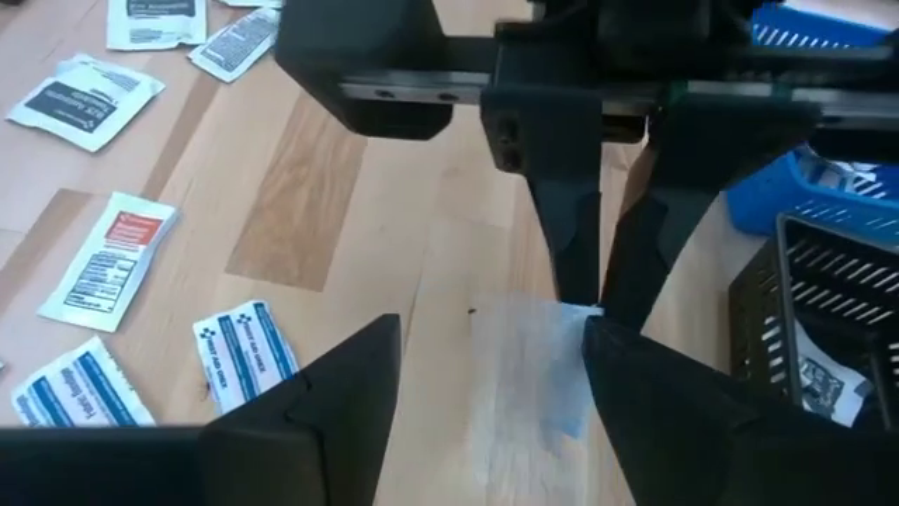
At full length, the bandage packet at pixel (89, 301) measures close to 6.3 cm.
The camera sees the bandage packet at pixel (89, 301) at a depth of 19.4 cm.
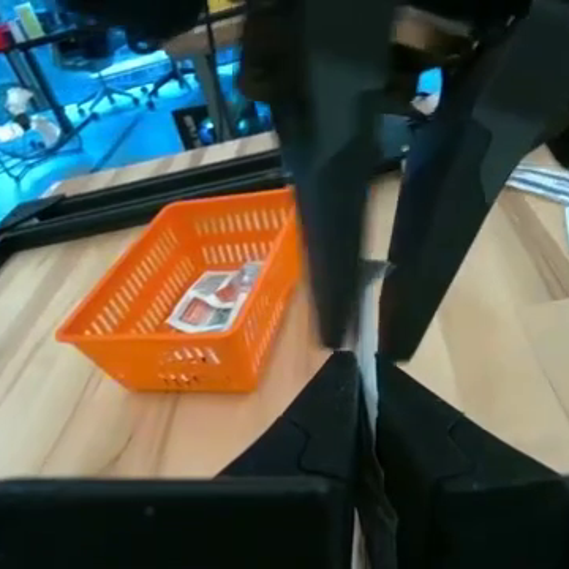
The camera sees the orange basket at a depth of 40.3 cm.
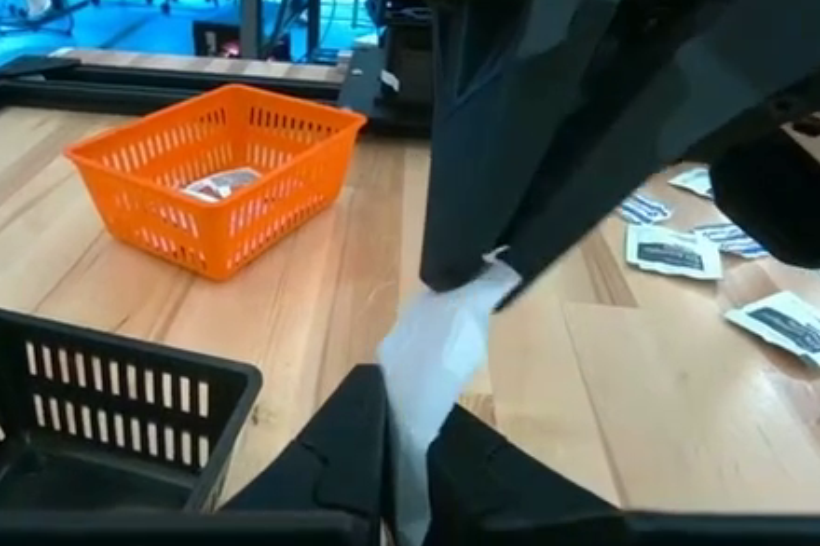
The camera sees the small white packet at pixel (778, 319) at a depth of 32.8 cm.
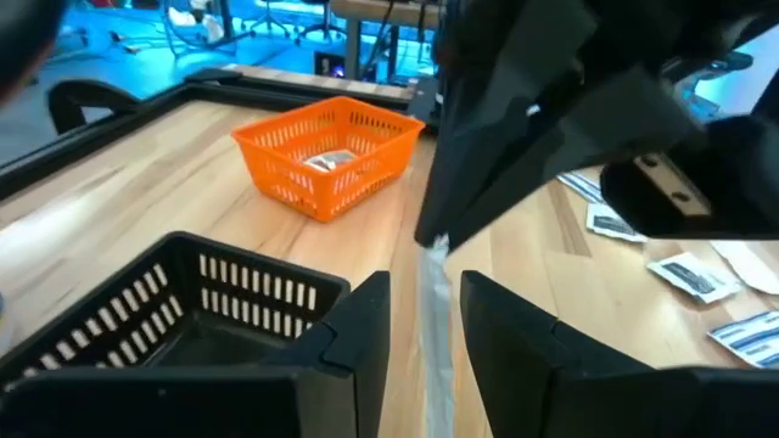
The camera sees the small white packet at pixel (710, 284) at a depth of 32.3 cm.
